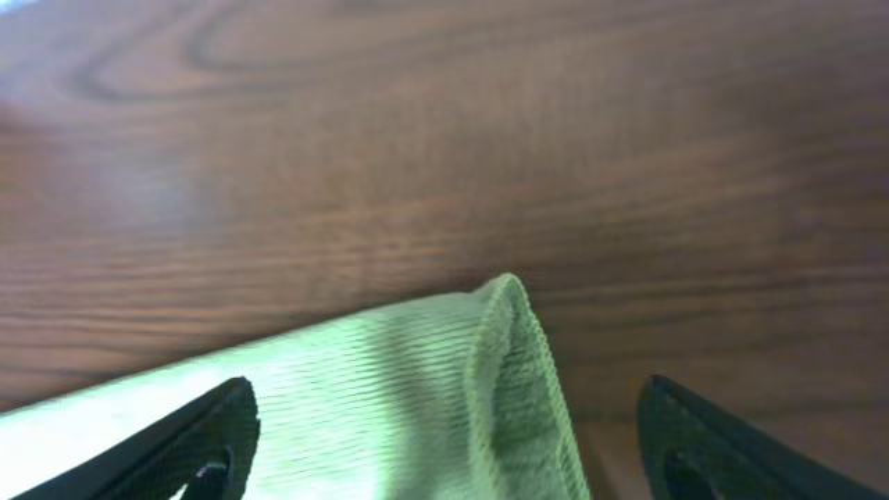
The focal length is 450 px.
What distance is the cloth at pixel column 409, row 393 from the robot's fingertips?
43 mm

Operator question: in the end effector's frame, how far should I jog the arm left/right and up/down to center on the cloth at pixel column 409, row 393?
left: 9 mm, then down: 25 mm

